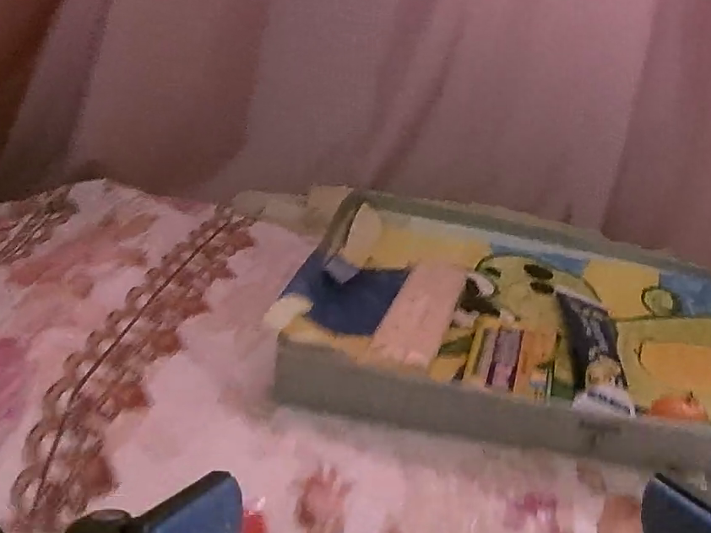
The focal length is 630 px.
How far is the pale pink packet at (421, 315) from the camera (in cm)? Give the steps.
Real size ≈ 3.6 cm
Edge pixels: (392, 303), (448, 328)
Apparent size = √((448 − 392)² + (328 − 303)²) = 61 px
Depth = focal length × real size / apparent size = 630 × 3.6 / 61 = 37.2 cm
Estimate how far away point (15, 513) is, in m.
0.217
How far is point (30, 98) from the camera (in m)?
0.456
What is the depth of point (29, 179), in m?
0.496
